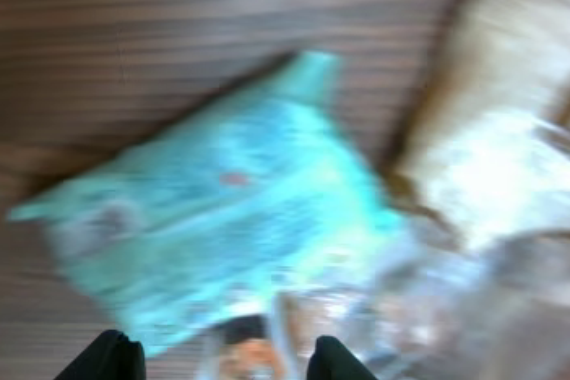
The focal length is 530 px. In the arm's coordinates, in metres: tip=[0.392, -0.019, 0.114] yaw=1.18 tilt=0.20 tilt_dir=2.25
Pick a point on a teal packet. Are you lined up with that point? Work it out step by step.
Teal packet: pixel (236, 211)
Going straight down, the gripper lands at: (192, 191)
Error right in the image ≈ 0.015 m
Error up in the image ≈ -0.008 m
Image right, in the arm's axes = (cos(yaw), sin(yaw)) = (cos(1.18), sin(1.18)) = (0.381, 0.925)
Image up, in the arm's axes = (-sin(yaw), cos(yaw)) = (-0.925, 0.381)
Move = error right × image right + error up × image up = 0.015 × (0.381, 0.925) + (-0.008) × (-0.925, 0.381) = (0.013, 0.011) m
New position = tip + move = (0.392, -0.019) + (0.013, 0.011) = (0.405, -0.008) m
Distance to move = √(0.013² + 0.011²) = 0.017 m
Lined up (within 0.02 m)? 0.017 < 0.02, so yes
